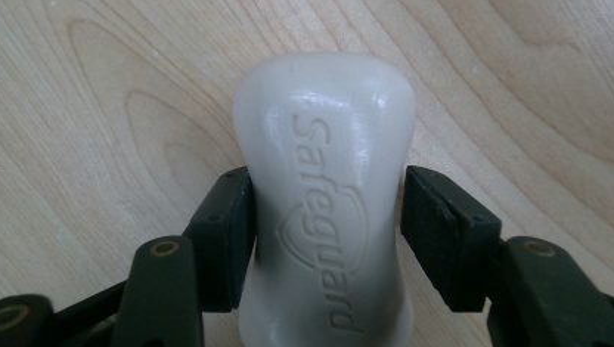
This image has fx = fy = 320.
Question: Quick one: depth of the white soap bar?
Answer: Approx. 7.0 centimetres.

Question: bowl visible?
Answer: Nope.

Question: how far away is pixel (387,77) from the camera in this shot
Answer: Approx. 7.2 centimetres.

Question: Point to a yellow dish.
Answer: No yellow dish in this image.

